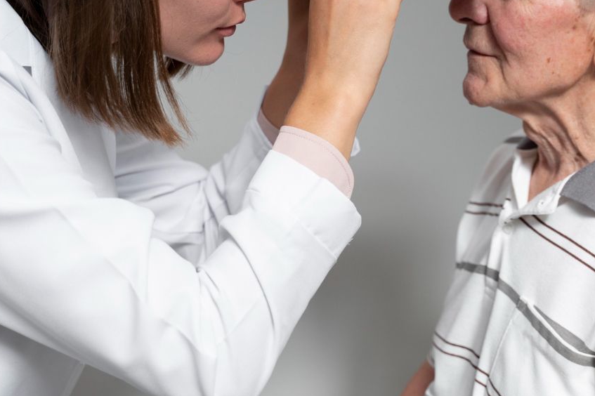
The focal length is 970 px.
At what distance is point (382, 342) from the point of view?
2097 mm

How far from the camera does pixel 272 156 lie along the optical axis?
3.10 feet

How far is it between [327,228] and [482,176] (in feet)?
1.65

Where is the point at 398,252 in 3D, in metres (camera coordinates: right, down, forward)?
(0.21, 0.11, 2.04)

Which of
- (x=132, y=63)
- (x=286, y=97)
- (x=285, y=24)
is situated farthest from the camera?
(x=285, y=24)

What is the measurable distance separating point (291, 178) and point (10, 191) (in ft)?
0.83

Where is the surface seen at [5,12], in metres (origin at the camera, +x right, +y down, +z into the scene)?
(-0.31, -0.20, 1.04)

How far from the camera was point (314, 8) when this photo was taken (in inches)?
38.6

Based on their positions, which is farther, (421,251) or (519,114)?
(421,251)

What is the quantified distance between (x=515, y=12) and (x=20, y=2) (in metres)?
0.57

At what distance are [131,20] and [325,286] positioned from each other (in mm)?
1054

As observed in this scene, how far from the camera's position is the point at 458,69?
6.52 ft

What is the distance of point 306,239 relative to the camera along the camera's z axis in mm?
947

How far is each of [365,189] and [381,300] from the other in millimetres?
257

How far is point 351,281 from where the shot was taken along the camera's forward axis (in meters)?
2.02

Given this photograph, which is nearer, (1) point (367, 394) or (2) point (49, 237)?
(2) point (49, 237)

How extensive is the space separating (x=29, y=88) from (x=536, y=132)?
610mm

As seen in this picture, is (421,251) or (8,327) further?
(421,251)

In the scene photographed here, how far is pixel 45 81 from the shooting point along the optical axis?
1082 millimetres

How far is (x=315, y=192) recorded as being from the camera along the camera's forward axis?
37.2 inches

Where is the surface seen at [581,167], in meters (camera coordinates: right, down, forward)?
(0.35, -0.04, 1.18)

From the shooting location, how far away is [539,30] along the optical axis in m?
1.12

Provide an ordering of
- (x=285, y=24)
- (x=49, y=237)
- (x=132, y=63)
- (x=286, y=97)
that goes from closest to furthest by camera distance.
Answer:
(x=49, y=237) → (x=132, y=63) → (x=286, y=97) → (x=285, y=24)
